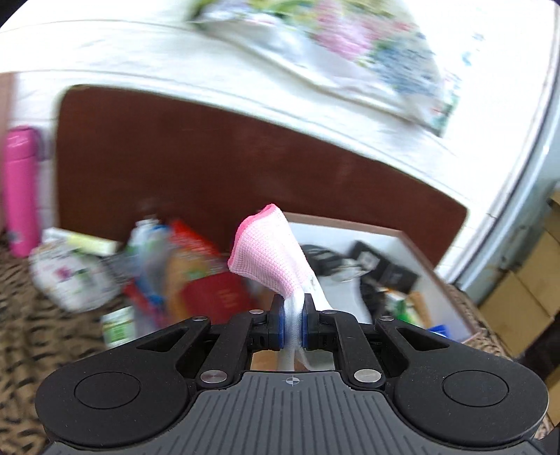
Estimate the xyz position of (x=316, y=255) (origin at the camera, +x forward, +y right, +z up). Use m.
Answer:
(0.392, 0.039, -0.026)

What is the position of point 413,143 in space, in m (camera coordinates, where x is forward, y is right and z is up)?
(0.447, 0.239, 0.185)

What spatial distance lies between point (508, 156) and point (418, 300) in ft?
1.903

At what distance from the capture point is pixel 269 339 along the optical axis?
95 millimetres

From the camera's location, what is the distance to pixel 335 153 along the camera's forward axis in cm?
38.4

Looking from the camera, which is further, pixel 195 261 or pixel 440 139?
pixel 440 139

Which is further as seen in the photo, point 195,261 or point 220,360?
point 195,261

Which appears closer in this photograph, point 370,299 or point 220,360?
point 220,360

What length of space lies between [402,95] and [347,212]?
0.748ft

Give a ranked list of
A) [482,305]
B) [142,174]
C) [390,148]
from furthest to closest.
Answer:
[482,305] > [390,148] > [142,174]

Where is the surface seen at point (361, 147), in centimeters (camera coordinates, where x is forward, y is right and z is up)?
(42.4, 12.3, 15.7)

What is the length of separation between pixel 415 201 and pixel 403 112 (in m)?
0.186

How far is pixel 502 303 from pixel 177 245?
1402mm

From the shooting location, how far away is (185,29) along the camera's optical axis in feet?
0.782

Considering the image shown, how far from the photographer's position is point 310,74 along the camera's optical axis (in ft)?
1.025

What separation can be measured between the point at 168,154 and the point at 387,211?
15.49 inches

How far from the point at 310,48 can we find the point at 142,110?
0.783 feet

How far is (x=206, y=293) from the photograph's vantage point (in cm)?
27.7

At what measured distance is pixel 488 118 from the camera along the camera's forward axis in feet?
1.511

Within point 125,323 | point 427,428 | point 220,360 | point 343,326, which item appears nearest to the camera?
point 427,428

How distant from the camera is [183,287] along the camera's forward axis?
28.4 centimetres

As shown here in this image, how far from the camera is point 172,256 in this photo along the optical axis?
0.321 meters

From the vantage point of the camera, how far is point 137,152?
0.986 feet
